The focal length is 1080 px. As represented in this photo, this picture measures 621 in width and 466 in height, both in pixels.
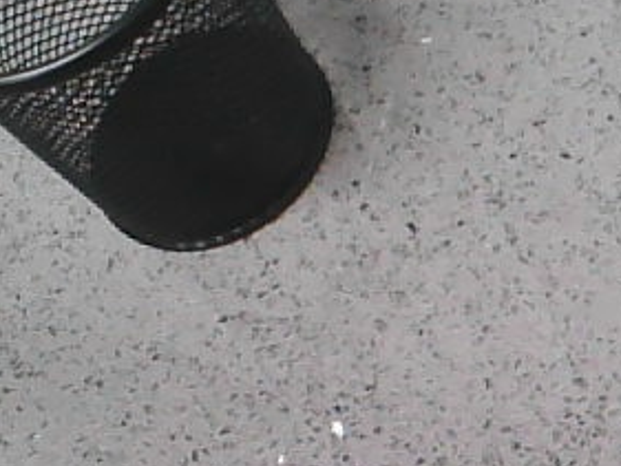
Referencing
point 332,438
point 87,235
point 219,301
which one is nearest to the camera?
point 332,438

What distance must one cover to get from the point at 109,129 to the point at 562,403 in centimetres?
13.4

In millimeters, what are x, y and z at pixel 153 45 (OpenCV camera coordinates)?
(-36, -43, 262)

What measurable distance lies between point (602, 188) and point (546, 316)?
0.042 metres

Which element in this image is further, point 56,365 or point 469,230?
point 56,365

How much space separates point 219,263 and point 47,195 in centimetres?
7.1

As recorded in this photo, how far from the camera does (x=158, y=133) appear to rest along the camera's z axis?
0.286m

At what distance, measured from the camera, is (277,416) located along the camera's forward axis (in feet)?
1.000

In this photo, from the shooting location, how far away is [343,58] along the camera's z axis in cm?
35.6

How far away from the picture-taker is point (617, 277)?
287 mm

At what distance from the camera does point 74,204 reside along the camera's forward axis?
36.6 centimetres

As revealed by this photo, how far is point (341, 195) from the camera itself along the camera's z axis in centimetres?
33.2

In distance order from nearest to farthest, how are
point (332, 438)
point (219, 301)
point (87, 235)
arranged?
1. point (332, 438)
2. point (219, 301)
3. point (87, 235)

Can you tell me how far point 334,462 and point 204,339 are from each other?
58 millimetres

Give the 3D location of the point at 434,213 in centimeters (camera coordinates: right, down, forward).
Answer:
(3.6, -0.6, 31.7)

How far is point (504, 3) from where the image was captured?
1.126 ft

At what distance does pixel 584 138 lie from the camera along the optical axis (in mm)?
311

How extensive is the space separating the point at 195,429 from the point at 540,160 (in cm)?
12.6

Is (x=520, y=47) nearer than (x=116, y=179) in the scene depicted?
No

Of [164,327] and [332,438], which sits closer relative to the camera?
[332,438]

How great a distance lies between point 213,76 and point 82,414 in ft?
0.363

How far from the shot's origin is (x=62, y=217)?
1.197 feet

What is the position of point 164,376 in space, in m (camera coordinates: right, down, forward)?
(-0.042, 0.042, 0.324)
